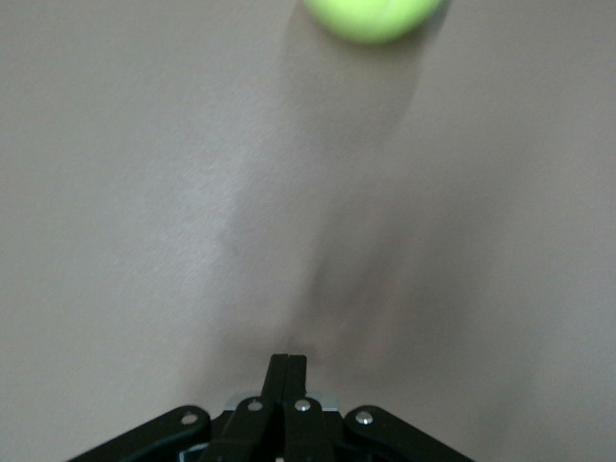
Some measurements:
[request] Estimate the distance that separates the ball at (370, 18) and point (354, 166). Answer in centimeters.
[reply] The segment joining the ball at (370, 18) and point (354, 166) has a length of 6.0 cm.
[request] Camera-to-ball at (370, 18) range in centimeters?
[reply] The ball at (370, 18) lies at roughly 15.0 cm from the camera.
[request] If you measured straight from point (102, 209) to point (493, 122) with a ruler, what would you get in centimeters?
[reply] The actual distance between point (102, 209) and point (493, 122) is close to 18.2 cm.
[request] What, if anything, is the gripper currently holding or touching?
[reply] Nothing
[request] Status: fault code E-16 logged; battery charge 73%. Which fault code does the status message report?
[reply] E-16
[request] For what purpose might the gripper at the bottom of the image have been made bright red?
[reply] The gripper is black, not bright red.
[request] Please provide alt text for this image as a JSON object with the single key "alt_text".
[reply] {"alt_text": "A yellow-green ball, partly out of frame, on a plain grey surface, viewed from above a robotic gripper."}
